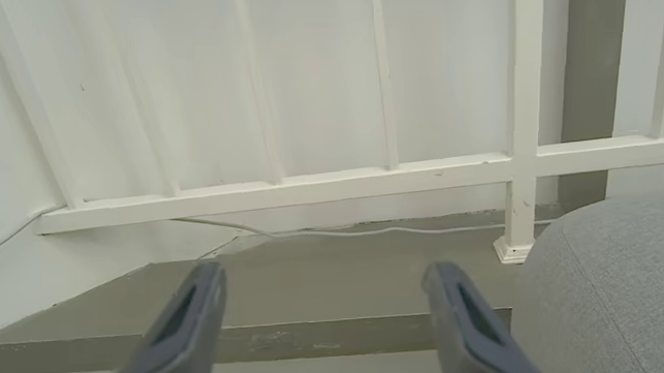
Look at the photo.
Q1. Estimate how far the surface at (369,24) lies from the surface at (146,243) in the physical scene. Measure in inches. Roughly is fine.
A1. About 25 in

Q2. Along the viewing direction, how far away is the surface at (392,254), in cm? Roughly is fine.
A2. About 94 cm

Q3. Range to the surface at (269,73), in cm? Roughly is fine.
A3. About 102 cm

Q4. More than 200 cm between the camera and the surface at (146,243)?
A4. No

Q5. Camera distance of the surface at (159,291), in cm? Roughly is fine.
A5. About 95 cm

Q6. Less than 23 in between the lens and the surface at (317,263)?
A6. No

